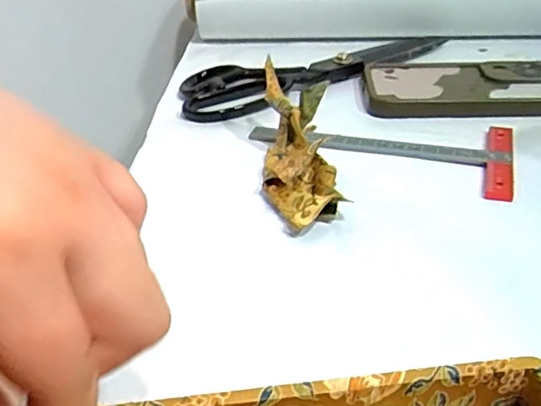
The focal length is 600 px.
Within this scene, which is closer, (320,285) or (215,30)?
(320,285)

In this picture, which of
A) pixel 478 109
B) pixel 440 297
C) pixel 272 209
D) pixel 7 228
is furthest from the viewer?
pixel 478 109

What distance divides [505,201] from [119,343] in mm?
234

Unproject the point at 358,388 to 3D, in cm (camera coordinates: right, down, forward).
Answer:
(2.9, 6.0, 19.2)

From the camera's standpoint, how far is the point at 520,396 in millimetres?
202

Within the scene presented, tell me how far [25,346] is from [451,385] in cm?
13.1

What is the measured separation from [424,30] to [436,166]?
230mm

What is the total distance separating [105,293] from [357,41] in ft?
1.494

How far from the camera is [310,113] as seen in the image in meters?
0.361

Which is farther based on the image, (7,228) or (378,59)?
(378,59)

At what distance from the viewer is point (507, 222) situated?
0.315 m

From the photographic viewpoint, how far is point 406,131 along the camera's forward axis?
0.420 m

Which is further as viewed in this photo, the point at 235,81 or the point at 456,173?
the point at 235,81

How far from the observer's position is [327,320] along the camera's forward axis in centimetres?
30.6

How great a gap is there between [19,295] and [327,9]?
1.497 feet

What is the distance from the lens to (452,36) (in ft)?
1.804

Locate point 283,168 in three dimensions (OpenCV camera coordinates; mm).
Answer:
(7, -20, 339)

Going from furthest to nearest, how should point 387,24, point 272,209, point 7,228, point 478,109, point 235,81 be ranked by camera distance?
point 387,24, point 235,81, point 478,109, point 272,209, point 7,228

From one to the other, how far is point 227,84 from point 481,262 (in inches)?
9.69

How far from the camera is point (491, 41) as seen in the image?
1.836 feet

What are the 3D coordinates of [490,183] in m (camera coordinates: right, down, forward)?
(0.126, -0.011, 0.337)

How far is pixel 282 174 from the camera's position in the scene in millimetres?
336

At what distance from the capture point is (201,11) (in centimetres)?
55.1
